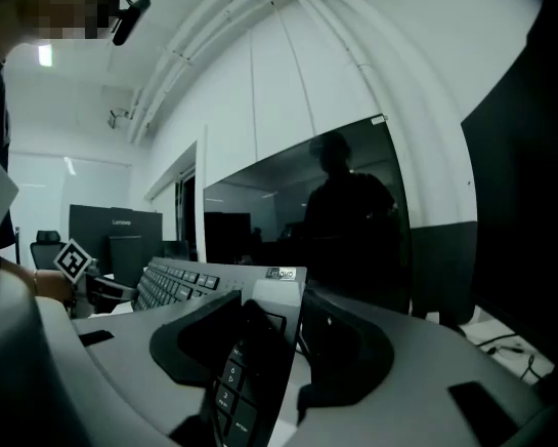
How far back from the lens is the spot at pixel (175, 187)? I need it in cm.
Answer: 159 cm.
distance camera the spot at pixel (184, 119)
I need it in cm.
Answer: 125 cm.
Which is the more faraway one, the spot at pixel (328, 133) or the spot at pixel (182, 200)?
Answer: The spot at pixel (182, 200).
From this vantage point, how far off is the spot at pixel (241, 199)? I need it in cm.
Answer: 43 cm.
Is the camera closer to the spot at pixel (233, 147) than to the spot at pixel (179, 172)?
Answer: Yes.
